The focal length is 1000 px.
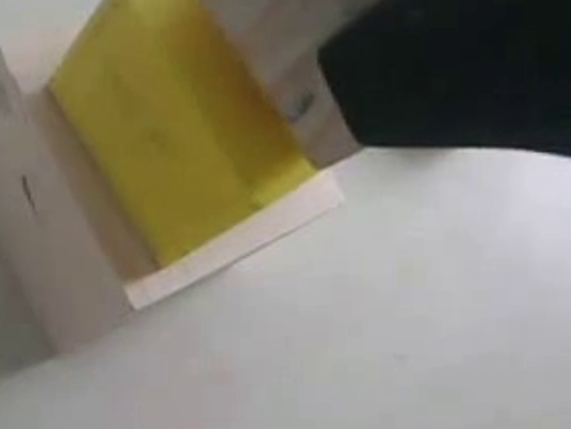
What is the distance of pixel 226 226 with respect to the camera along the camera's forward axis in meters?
0.23

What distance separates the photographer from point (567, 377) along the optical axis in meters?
0.43

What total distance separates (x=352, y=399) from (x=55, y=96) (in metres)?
0.17

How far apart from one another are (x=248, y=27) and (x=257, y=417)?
19.1cm

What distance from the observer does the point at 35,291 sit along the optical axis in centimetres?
32.0

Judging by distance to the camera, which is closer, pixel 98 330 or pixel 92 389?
pixel 98 330

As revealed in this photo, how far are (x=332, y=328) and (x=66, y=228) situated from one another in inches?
5.38

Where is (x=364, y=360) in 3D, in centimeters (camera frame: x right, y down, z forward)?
(3.0, 5.6, 38.5)

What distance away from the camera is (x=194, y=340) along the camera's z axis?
0.35 meters

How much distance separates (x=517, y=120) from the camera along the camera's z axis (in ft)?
0.51

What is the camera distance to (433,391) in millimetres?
395

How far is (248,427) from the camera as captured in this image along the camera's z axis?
0.35m

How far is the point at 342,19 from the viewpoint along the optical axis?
0.600 feet

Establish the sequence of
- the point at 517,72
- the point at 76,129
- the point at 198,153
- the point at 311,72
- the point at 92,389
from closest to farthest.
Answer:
the point at 517,72, the point at 311,72, the point at 198,153, the point at 76,129, the point at 92,389

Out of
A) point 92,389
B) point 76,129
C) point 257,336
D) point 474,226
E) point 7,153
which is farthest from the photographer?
point 474,226

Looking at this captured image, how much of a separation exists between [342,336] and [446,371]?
4.8 cm

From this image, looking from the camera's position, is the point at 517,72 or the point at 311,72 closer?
the point at 517,72

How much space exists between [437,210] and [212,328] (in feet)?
0.39

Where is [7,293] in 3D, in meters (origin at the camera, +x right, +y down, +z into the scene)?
(-0.093, 0.026, 0.326)

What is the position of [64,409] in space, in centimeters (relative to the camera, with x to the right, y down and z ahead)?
(-7.3, 6.5, 32.4)

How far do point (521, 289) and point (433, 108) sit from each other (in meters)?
0.28

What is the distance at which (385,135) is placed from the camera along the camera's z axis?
175mm

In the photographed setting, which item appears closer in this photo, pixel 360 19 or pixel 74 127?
pixel 360 19
